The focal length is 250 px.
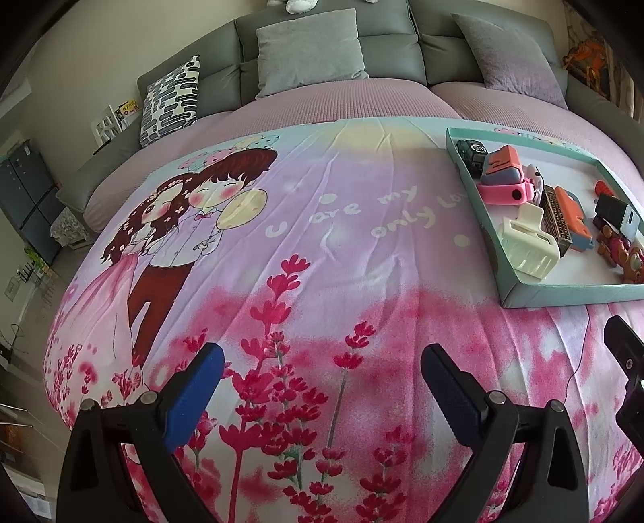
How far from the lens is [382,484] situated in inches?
3.49

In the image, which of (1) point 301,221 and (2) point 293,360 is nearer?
(2) point 293,360

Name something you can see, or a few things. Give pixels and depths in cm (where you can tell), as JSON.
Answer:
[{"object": "tray", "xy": [564, 290]}, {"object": "patterned pillow", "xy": [169, 100], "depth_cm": 73.0}, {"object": "bedspread", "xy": [281, 241], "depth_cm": 21.4}]

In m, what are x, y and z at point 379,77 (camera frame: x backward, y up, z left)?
(-0.677, 0.741, -0.218)

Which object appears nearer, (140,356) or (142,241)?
(140,356)

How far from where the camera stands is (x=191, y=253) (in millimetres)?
233

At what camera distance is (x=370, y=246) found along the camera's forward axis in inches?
7.52

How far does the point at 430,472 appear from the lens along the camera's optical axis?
0.283 feet

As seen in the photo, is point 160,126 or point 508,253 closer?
point 508,253

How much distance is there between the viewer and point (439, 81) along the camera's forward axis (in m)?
0.651

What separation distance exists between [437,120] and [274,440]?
45.7 cm

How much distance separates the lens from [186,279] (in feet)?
0.693

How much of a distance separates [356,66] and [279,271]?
84.0 cm

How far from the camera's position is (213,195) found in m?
0.295

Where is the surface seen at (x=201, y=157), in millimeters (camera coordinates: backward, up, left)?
(-407, 238, 236)

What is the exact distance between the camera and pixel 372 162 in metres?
0.263

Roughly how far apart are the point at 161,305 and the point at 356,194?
21.7cm

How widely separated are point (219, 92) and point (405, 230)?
1149 millimetres
